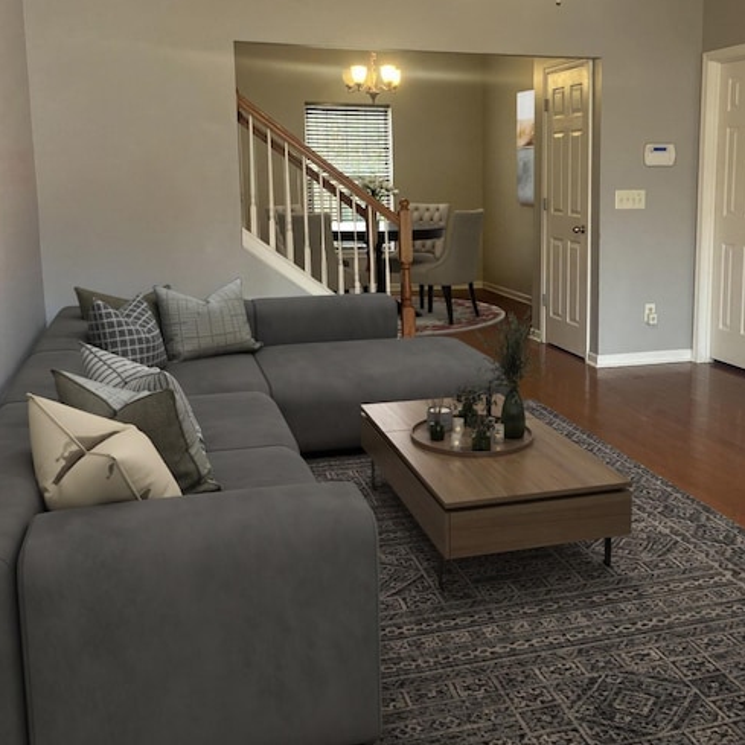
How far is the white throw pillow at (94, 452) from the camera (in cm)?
212.7
